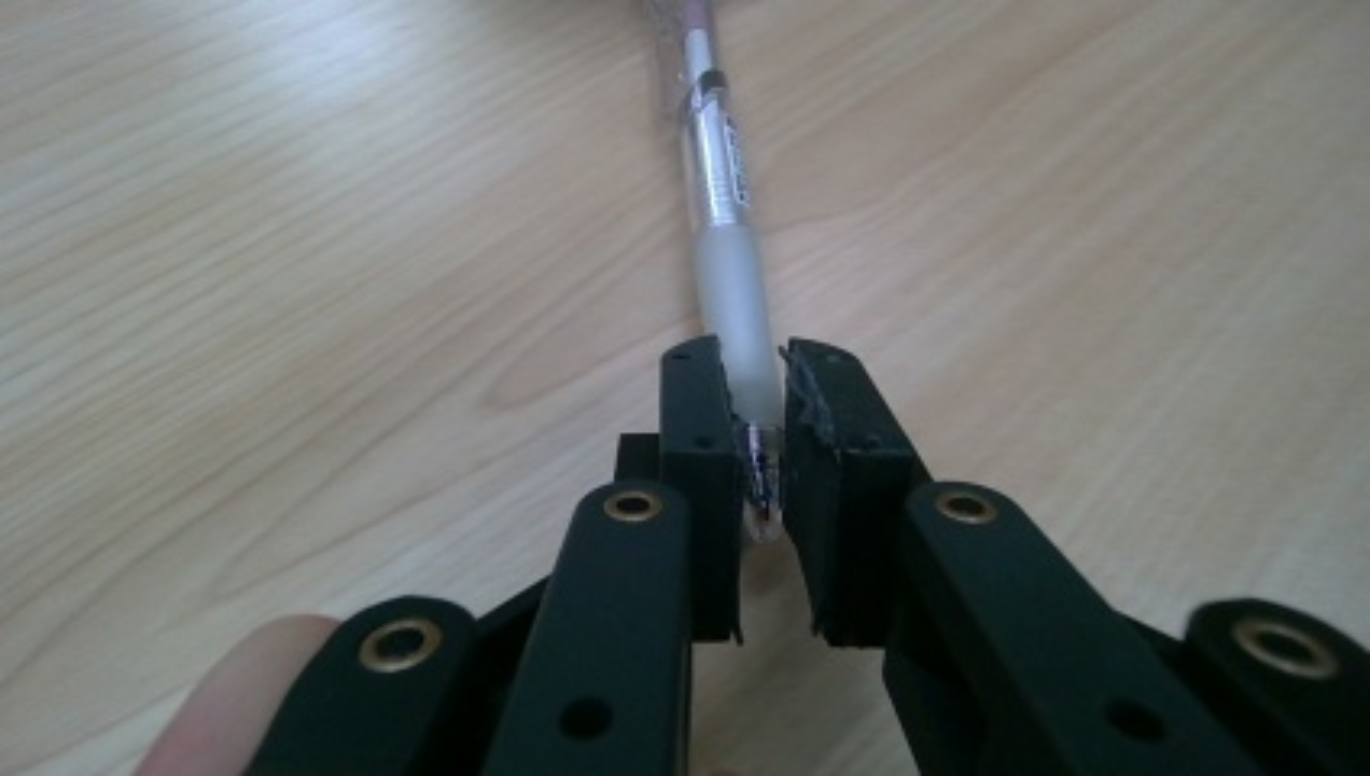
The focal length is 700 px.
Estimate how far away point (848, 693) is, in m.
0.103
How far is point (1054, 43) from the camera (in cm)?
17.1
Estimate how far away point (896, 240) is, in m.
0.141
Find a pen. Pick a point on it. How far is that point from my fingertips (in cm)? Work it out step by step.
Where the fingertips would meet: pixel (745, 435), depth ~ 11.4 cm
Pen: pixel (728, 282), depth ~ 11.3 cm
Forward = object depth - fingertip depth = 11.3 - 11.4 = -0.1 cm
Right of the fingertips ~ -0.3 cm
Down from the fingertips ~ -2.4 cm
Distance = sqrt(forward**2 + right**2 + down**2) = sqrt((-0.1)**2 + (-0.3)**2 + (-2.4)**2) = 2.4 cm
